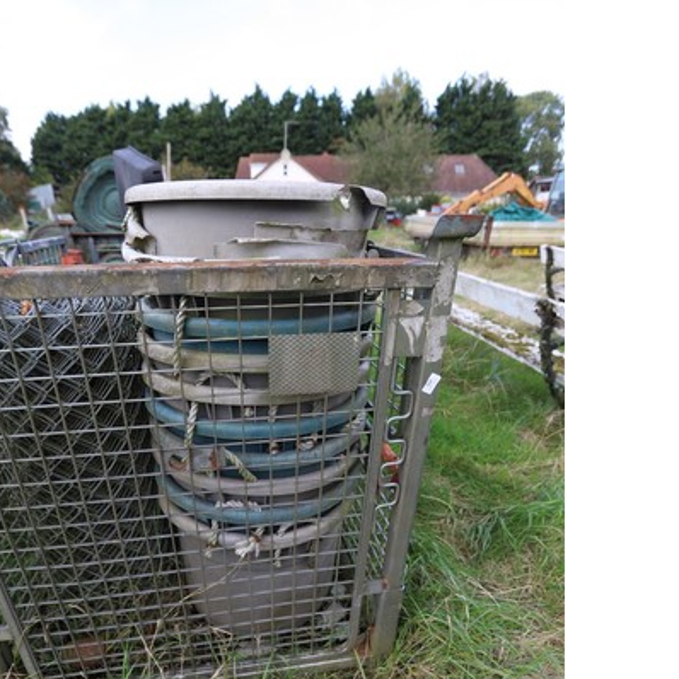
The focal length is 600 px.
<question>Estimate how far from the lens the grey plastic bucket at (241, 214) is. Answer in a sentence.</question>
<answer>From the lens, the grey plastic bucket at (241, 214) is about 45in away.</answer>
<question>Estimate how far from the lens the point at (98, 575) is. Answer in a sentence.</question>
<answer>From the lens, the point at (98, 575) is about 58in away.</answer>
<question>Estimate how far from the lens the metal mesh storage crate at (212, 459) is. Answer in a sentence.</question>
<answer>From the lens, the metal mesh storage crate at (212, 459) is about 50in away.</answer>
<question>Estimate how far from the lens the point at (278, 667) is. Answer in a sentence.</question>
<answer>From the lens, the point at (278, 667) is about 59in away.</answer>
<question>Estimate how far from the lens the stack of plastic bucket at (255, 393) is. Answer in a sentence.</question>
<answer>From the lens, the stack of plastic bucket at (255, 393) is about 47in away.</answer>
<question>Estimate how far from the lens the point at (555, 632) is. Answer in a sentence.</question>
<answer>From the lens, the point at (555, 632) is about 66in away.</answer>
